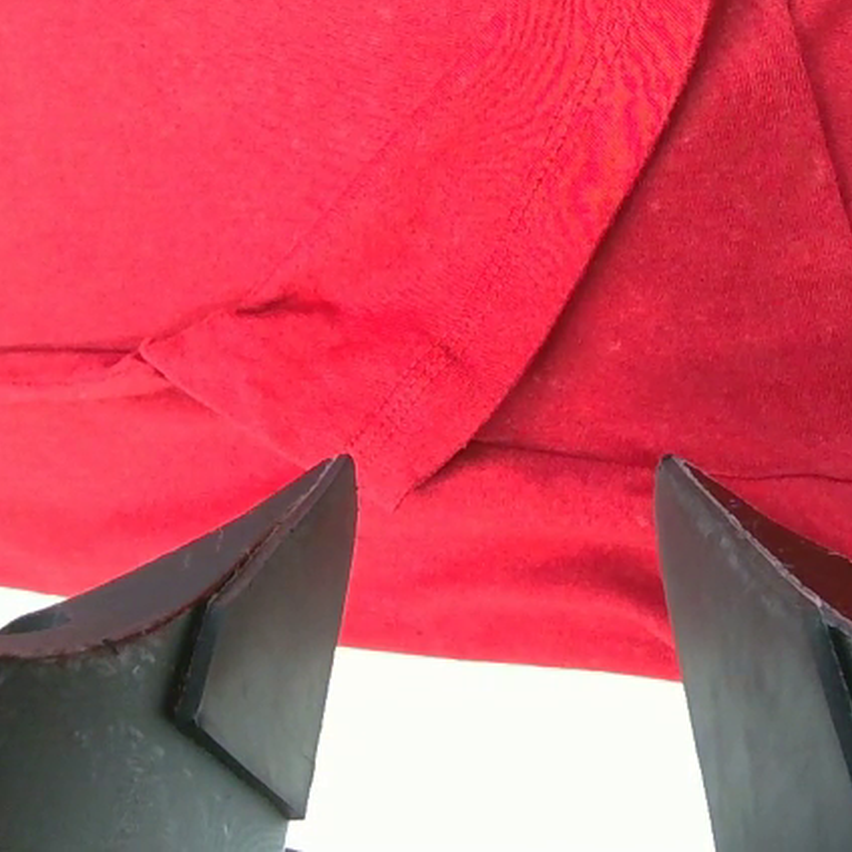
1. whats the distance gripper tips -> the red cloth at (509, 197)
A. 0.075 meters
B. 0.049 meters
A
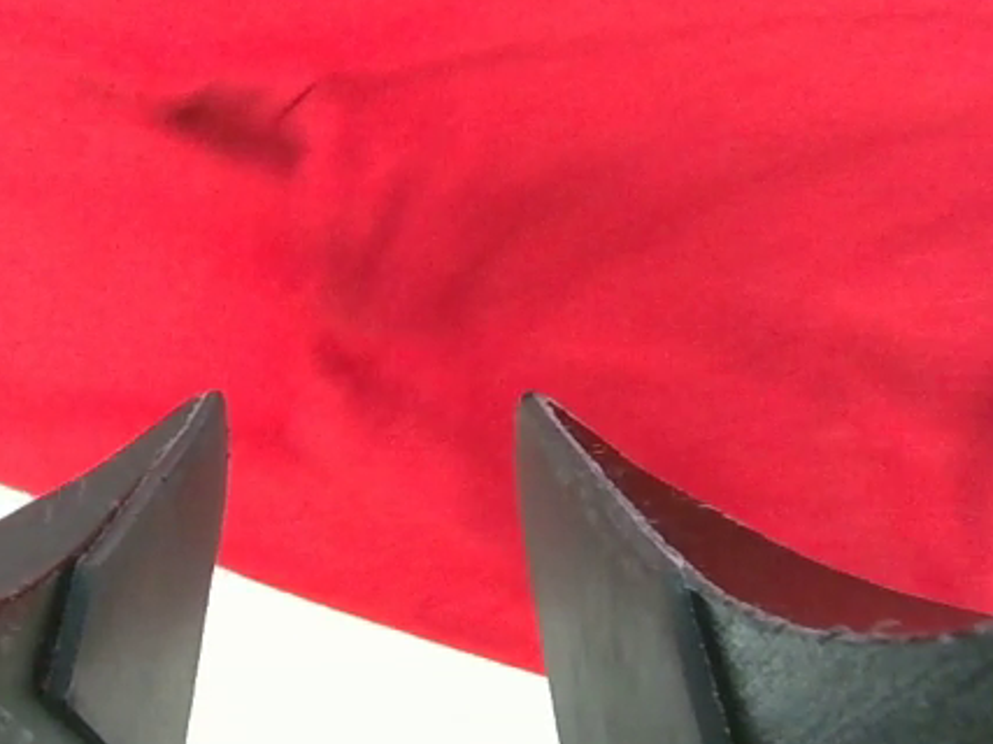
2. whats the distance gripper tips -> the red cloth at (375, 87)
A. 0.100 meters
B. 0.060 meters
A
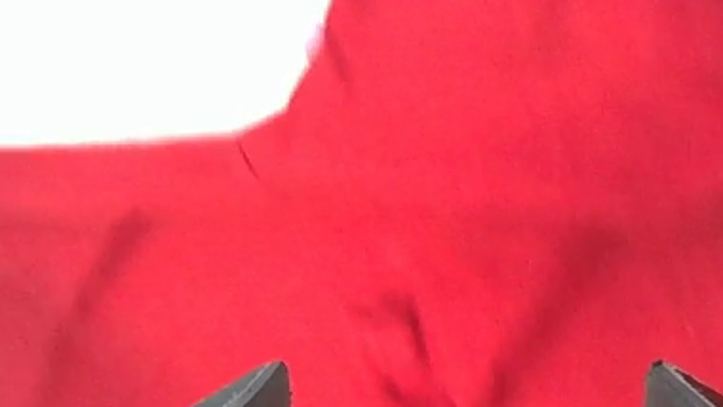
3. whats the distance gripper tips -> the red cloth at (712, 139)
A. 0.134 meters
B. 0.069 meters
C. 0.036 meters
A
